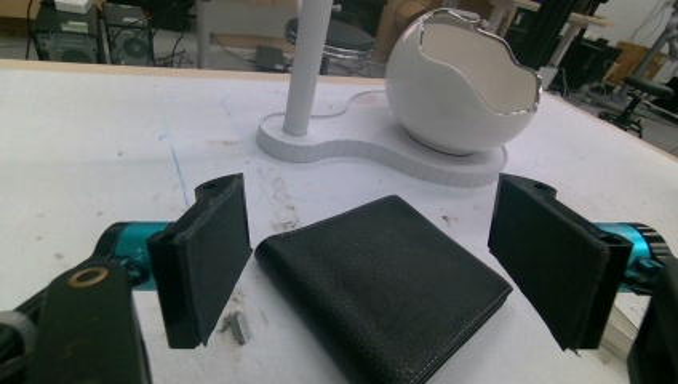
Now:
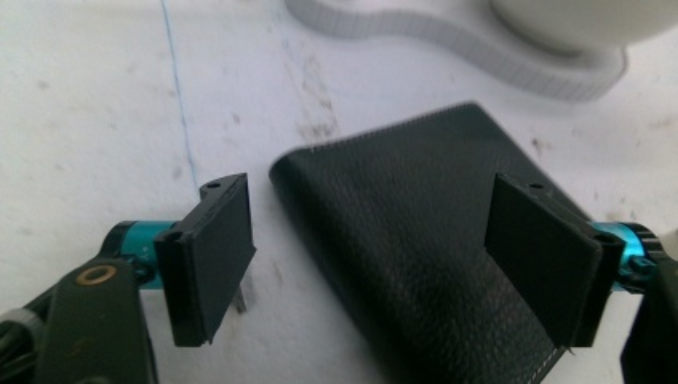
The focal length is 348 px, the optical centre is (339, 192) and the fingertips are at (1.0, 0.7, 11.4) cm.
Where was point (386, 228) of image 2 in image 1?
[335, 279]
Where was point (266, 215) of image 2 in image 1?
[254, 282]
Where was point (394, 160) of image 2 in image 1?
[338, 236]
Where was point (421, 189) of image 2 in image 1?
[359, 253]
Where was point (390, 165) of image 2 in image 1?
[336, 240]
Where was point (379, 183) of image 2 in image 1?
[328, 251]
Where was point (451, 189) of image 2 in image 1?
[380, 253]
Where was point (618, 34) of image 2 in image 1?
[494, 139]
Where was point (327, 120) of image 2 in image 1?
[292, 218]
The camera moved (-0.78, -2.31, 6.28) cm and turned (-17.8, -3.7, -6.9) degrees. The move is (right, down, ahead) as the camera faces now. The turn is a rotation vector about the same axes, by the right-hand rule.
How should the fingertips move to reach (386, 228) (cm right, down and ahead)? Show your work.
Same point in image 1: (335, 279)
Lens distortion: small
Corrected for the turn = (335, 279) rotated by (17.8, 3.7, 6.9) degrees = (354, 170)
Parallax in y = 170 − 228 = -58 px
Pixels from centre = 170 − 192 = -22 px
Depth = (focal length × move down − pixels from centre × move ahead) / parallax = (348 × (-2.31) − (-22) × 6.28) / (-58) = (-803.88 − (-138.16)) / (-58) = -665.72 / (-58) = 11.5 cm
Right of the camera = (x − centre x) × depth / focal length = (386 − 339) × 11.5 / 348 = 1.6 cm
Down from the camera = (y − centre y) × depth / focal length = (228 − 192) × 11.5 / 348 = 1.2 cm
Offset = (right, down, depth) − fingertips = (1.6, 1.2, 11.5) − (1.0, 0.7, 11.4) = (0.6, 0.5, 0.1) cm
Between the fingers? yes
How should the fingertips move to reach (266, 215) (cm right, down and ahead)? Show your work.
Same point in image 1: (254, 282)
Lens distortion: small
Corrected for the turn = (254, 282) rotated by (17.8, 3.7, 6.9) degrees = (276, 163)
Parallax in y = 163 − 215 = -52 px
Pixels from centre = 163 − 192 = -29 px
Depth = (focal length × move down − pixels from centre × move ahead) / parallax = (348 × (-2.31) − (-29) × 6.28) / (-52) = (-803.88 − (-182.12)) / (-52) = -621.76 / (-52) = 12.0 cm
Right of the camera = (x − centre x) × depth / focal length = (266 − 339) × 12.0 / 348 = -2.5 cm
Down from the camera = (y − centre y) × depth / focal length = (215 − 192) × 12.0 / 348 = 0.8 cm
Offset = (right, down, depth) − fingertips = (-2.5, 0.8, 12.0) − (1.0, 0.7, 11.4) = (-3.5, 0.1, 0.6) cm
Between the fingers? maybe
